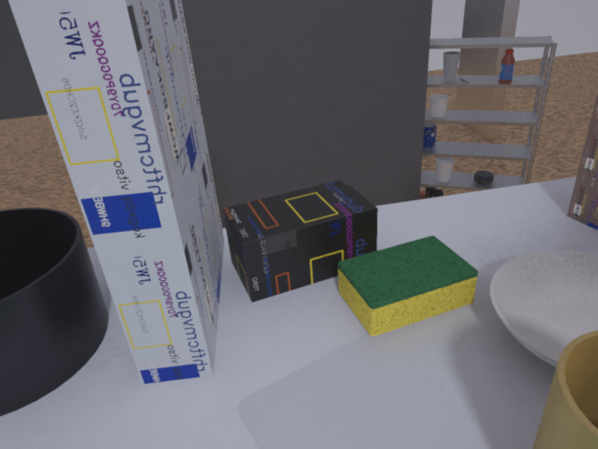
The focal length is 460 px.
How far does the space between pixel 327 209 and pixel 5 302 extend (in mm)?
276

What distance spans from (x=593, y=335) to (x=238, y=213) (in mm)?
313

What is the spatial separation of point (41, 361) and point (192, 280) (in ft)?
0.456

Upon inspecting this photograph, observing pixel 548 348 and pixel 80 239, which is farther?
pixel 80 239

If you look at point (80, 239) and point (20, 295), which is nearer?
point (20, 295)

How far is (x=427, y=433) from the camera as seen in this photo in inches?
12.30

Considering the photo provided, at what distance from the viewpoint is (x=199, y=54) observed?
5.209 ft

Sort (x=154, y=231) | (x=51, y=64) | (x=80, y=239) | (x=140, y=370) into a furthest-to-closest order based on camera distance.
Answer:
(x=80, y=239) > (x=140, y=370) > (x=154, y=231) > (x=51, y=64)

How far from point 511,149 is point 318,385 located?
6.550 feet

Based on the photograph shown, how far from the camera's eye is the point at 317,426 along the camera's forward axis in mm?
323

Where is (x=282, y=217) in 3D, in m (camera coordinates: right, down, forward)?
(-0.016, -0.007, 0.447)

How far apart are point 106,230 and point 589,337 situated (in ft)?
0.930

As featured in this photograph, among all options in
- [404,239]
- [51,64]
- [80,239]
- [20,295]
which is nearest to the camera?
[51,64]

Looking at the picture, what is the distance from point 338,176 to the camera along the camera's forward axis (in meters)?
1.906

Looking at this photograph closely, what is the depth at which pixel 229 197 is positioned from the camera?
6.124 ft

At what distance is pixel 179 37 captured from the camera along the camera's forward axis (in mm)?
388

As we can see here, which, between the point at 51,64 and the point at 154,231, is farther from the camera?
the point at 154,231

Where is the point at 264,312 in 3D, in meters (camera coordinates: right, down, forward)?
(-0.032, 0.082, 0.432)

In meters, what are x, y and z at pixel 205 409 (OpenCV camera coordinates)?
(-0.069, 0.137, 0.343)

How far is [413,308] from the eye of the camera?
0.393 m

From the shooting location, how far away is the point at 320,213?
0.448 metres

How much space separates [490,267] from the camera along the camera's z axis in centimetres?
46.7

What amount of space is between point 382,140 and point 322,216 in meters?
1.486
